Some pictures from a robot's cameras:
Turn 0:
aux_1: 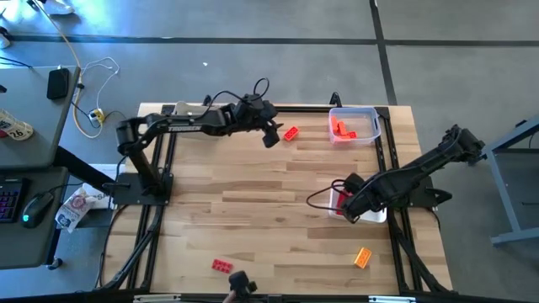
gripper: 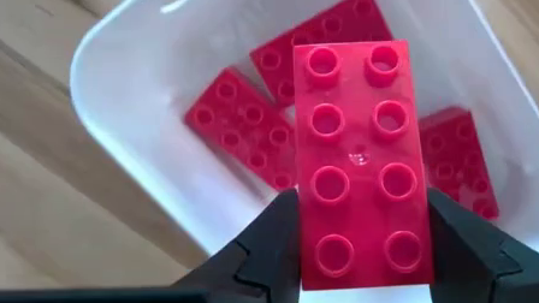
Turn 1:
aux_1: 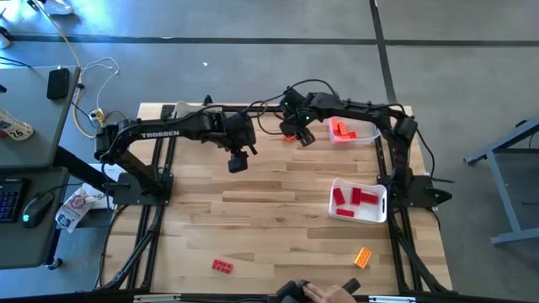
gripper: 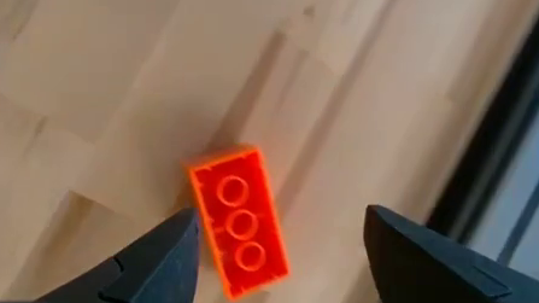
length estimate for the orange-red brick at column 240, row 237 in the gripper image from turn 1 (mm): 66
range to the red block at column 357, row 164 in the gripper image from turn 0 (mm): 96
